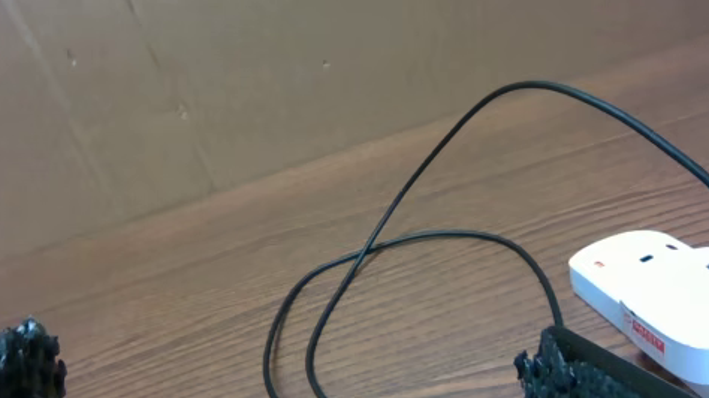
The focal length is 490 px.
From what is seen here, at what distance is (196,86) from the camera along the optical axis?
584 millimetres

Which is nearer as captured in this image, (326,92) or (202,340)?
(202,340)

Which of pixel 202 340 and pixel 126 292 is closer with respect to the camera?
pixel 202 340

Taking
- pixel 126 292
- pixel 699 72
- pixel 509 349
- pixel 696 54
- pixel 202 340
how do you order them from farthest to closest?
pixel 696 54, pixel 699 72, pixel 126 292, pixel 202 340, pixel 509 349

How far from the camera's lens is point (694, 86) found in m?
0.51

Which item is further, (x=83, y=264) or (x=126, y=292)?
(x=83, y=264)

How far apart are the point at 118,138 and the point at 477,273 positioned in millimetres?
478

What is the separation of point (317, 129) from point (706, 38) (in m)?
0.47

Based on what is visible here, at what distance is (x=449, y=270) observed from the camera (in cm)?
38.9

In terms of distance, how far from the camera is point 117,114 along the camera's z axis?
1.937 feet

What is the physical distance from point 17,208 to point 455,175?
1.935 ft

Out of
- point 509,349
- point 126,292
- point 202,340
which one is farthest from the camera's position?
point 126,292

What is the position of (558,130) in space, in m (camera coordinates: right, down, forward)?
(0.207, -0.070, 0.516)

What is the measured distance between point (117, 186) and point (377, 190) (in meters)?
0.36

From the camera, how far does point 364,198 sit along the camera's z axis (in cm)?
51.6

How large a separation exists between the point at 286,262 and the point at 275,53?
0.873 ft

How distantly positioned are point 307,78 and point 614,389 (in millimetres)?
553

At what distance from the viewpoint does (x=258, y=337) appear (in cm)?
38.3

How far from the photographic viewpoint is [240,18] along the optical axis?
553mm

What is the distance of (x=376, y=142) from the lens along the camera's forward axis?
0.62m

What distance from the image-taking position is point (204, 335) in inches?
15.85

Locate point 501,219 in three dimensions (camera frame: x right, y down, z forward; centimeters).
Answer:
(12.2, 1.6, 42.2)

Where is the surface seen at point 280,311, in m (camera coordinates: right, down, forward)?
(-0.061, 0.091, 0.395)
